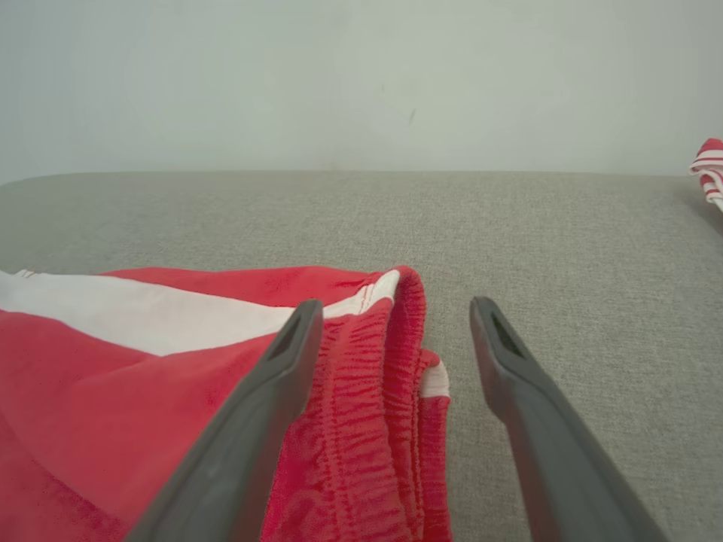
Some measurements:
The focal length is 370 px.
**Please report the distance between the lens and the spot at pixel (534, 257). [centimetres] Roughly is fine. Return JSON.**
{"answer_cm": 23}

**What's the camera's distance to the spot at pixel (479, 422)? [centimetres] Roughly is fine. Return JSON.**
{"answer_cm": 15}

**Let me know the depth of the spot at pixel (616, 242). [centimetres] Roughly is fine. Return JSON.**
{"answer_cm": 23}

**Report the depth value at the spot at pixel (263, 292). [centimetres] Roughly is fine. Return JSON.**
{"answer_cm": 19}

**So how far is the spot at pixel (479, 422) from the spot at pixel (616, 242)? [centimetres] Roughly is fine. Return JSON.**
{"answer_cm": 16}

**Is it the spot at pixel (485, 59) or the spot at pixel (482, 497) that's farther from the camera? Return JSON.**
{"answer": "spot at pixel (485, 59)"}

